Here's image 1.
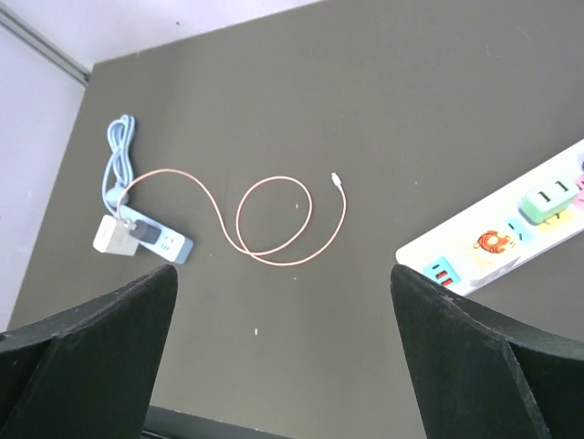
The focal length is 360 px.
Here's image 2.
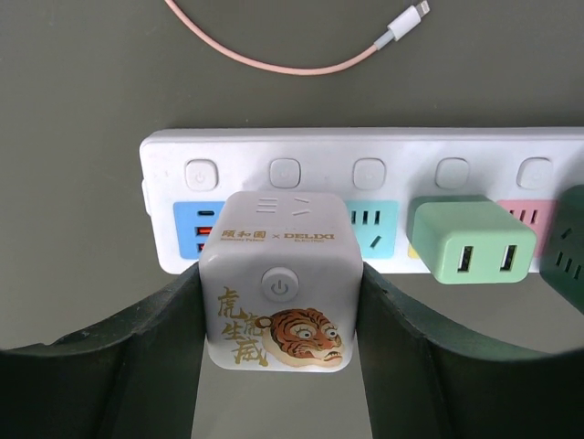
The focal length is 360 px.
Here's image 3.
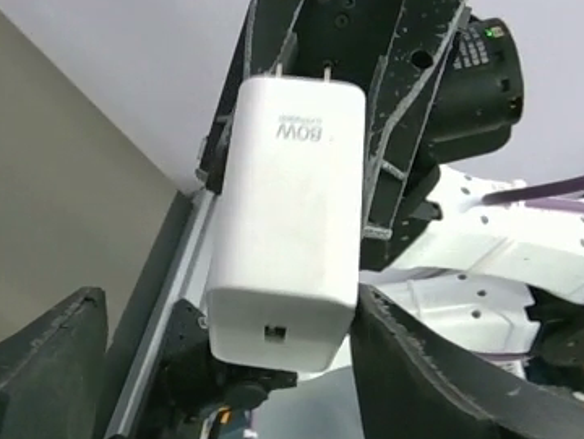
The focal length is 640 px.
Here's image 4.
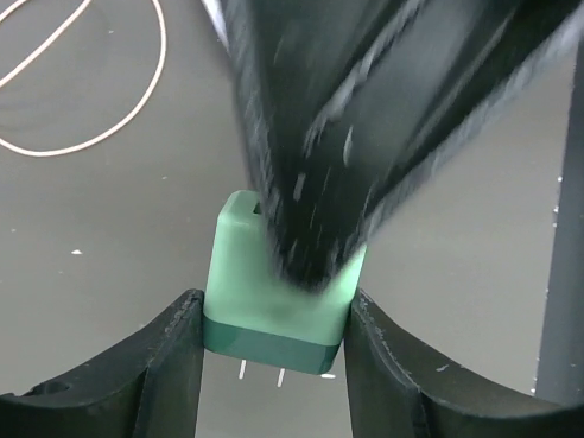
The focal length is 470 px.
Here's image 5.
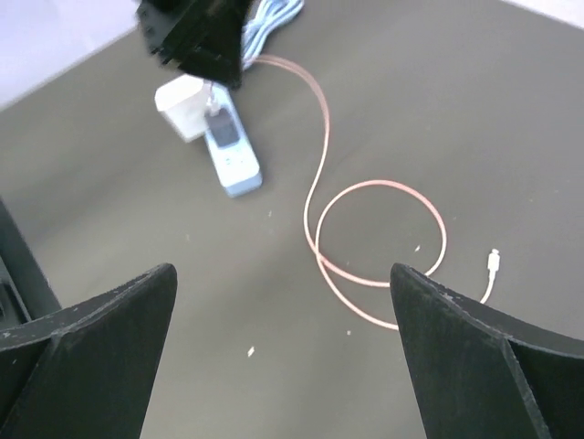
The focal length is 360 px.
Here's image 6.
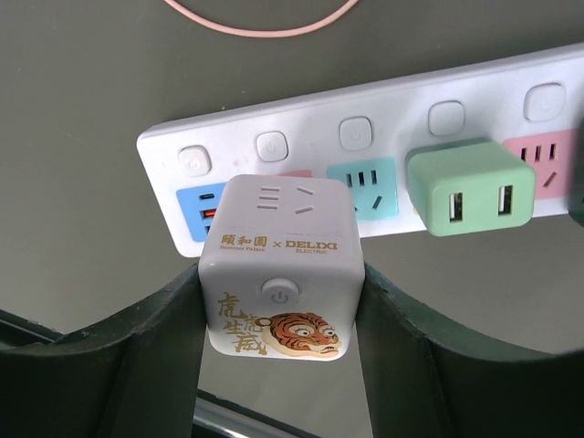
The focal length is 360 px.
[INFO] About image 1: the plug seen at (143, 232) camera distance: 0.550 m
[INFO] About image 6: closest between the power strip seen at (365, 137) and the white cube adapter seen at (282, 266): the white cube adapter
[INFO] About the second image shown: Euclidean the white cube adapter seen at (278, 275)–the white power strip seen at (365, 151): 0.083 m
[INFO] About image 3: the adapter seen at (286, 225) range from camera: 0.136 m
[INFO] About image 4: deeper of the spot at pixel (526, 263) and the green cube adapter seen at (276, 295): the spot at pixel (526, 263)
